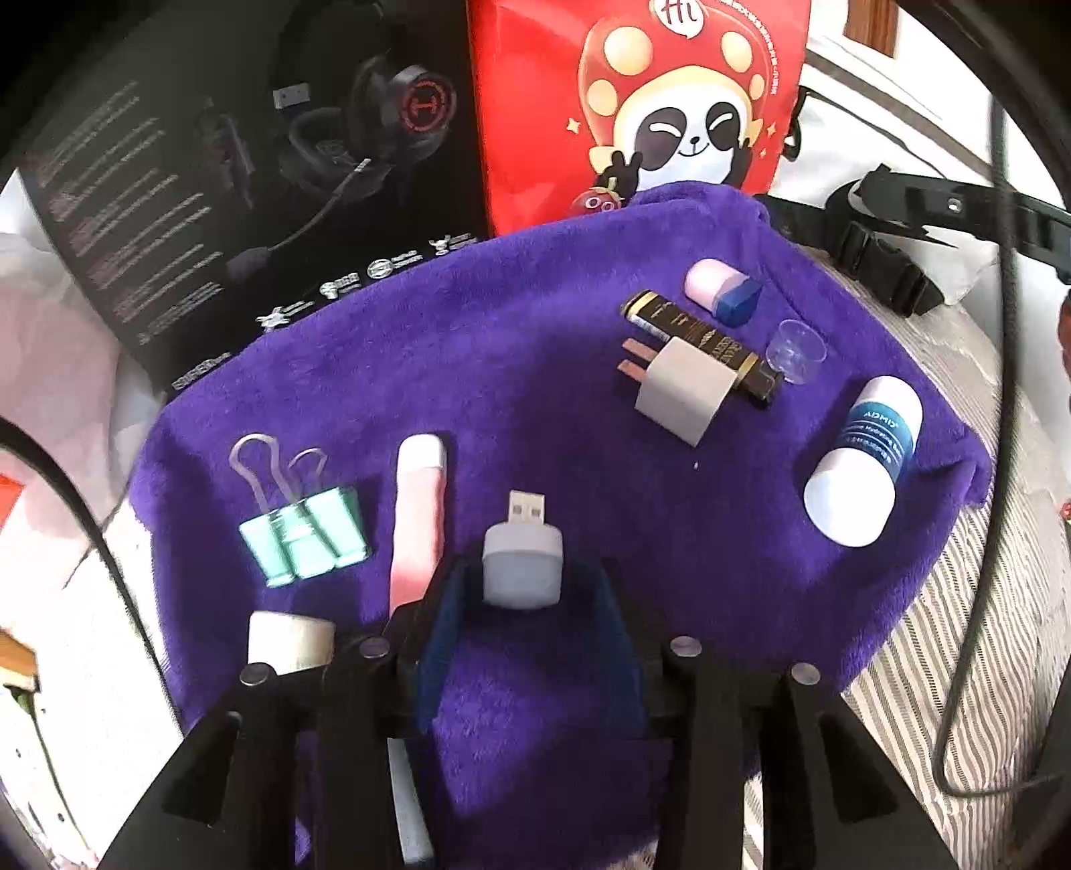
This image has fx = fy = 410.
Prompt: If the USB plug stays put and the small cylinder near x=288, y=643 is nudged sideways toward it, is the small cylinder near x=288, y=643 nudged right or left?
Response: Right.

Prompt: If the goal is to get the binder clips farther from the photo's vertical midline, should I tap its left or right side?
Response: Right.

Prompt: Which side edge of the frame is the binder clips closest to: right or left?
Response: Left.

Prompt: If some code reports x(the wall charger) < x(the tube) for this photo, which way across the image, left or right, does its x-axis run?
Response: Left.

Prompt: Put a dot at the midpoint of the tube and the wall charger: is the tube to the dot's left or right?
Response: Left.

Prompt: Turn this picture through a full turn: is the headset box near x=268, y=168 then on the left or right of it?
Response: Left.

